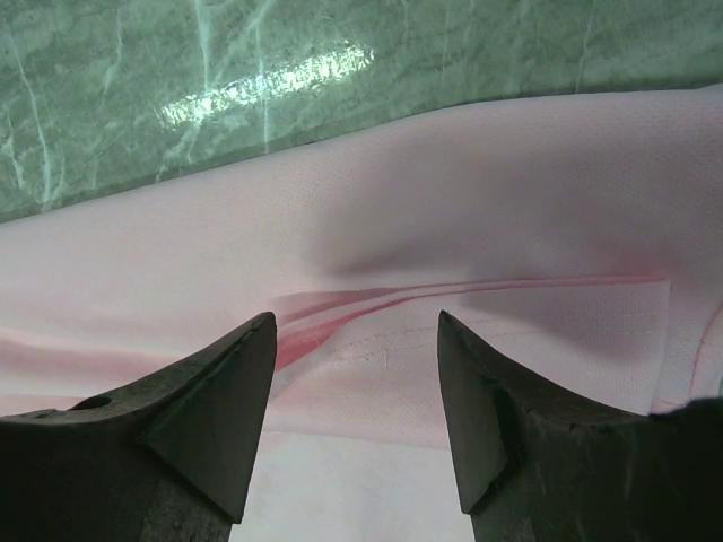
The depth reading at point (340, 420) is 0.193 m.
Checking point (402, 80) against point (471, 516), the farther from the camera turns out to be point (402, 80).
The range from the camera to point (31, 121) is 0.174 m.
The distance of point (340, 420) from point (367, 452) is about 0.030 m.
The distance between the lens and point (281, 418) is 0.202 m.
